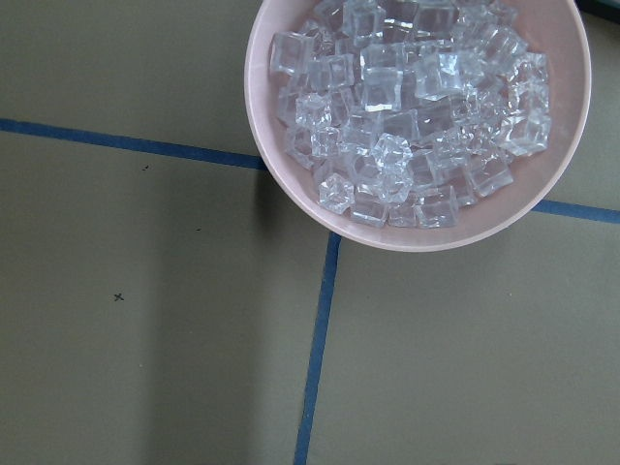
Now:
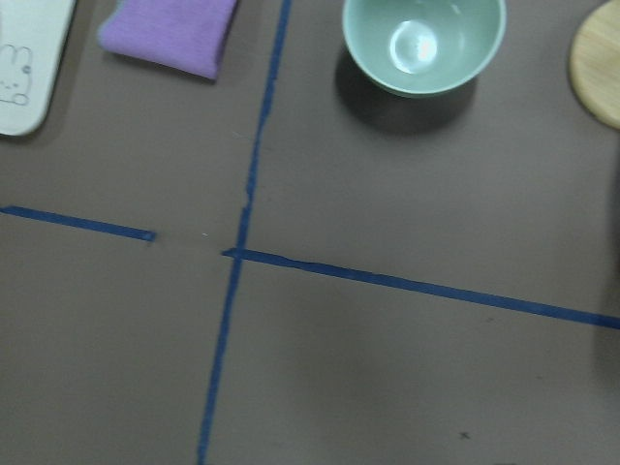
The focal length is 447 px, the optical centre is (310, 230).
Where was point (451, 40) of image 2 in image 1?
out of view
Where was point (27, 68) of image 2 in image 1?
out of view
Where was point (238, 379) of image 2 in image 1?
out of view
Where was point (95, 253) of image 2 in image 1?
out of view
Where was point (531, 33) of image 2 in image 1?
out of view
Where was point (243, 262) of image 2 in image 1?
out of view
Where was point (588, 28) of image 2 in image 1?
out of view
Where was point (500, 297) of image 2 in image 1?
[238, 154]
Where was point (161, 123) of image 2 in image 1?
out of view
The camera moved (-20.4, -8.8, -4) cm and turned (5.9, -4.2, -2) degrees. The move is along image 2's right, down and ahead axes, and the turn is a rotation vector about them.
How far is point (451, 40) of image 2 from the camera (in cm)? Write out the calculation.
Same point in image 1: out of view, so can't triangulate
Depth by eye ≈ 42.2 cm
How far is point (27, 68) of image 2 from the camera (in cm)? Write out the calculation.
Same point in image 1: out of view, so can't triangulate
Depth by eye ≈ 46.9 cm
